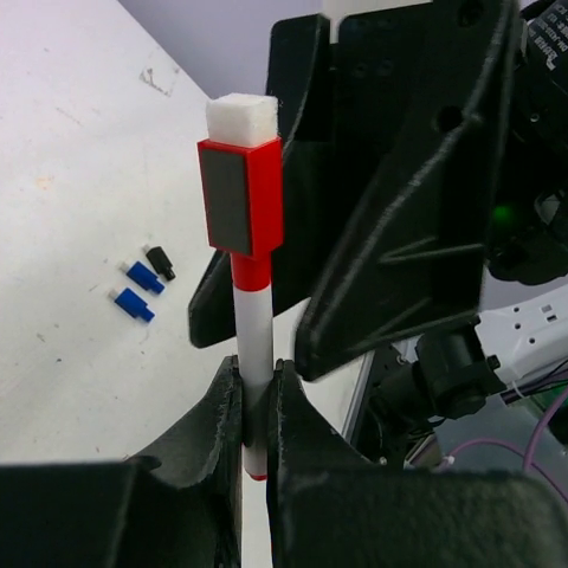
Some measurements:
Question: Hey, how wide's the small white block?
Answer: about 14 mm

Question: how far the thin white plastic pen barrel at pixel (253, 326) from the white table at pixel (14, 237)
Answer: about 318 mm

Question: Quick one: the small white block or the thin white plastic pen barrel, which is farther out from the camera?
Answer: the thin white plastic pen barrel

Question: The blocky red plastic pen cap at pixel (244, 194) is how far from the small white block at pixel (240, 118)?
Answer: about 14 mm

